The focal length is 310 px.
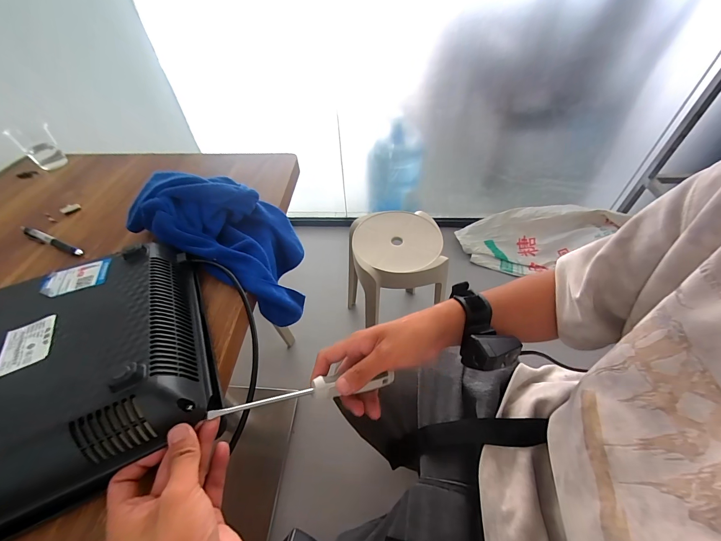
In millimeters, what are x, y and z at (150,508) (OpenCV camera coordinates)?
(-147, 167, 216)

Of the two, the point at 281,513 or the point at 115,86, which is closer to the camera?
the point at 281,513

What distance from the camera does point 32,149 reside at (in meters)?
0.636

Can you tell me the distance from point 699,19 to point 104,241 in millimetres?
1705

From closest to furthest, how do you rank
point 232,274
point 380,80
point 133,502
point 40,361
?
point 133,502
point 40,361
point 232,274
point 380,80

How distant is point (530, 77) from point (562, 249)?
0.713m

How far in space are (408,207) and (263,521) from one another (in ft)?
4.359

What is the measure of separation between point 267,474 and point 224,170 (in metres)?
0.911

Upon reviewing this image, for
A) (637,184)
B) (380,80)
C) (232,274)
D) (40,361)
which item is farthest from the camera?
(637,184)

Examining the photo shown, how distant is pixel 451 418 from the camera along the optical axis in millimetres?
432

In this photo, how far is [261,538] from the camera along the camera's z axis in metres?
0.874

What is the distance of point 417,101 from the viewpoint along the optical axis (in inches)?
45.76

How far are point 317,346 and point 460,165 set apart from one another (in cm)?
96.8

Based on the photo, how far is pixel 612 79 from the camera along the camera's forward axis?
3.773 feet

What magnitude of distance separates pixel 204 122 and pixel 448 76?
1.094 metres

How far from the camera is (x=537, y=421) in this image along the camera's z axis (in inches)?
14.57

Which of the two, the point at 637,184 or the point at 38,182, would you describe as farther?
the point at 637,184

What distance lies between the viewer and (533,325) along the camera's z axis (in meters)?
0.369

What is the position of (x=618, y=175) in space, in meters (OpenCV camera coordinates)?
(1.118, -0.411, 1.331)

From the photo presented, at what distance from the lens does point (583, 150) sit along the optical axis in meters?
1.297

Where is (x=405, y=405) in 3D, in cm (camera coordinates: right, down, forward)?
(7.5, 22.7, 51.7)

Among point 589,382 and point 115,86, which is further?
point 115,86

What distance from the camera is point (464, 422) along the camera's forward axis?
0.413 metres
